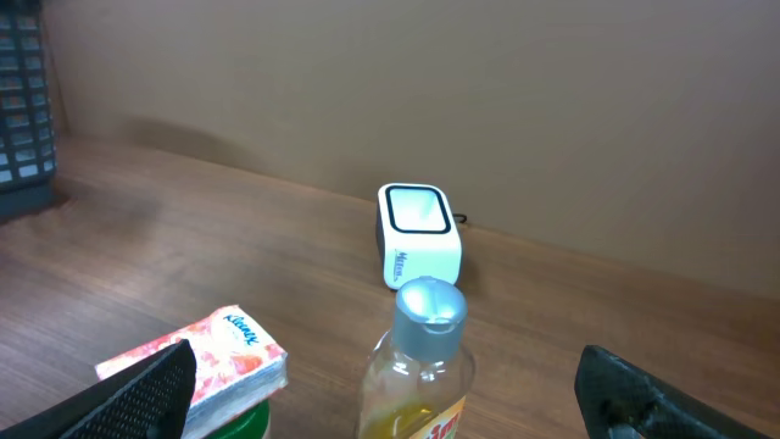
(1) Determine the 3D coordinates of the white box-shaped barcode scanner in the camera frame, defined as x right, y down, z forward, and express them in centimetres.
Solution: (3.7, 2.3, 44.5)
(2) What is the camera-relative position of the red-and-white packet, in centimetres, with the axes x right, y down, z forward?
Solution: (-7.4, 6.9, 19.8)
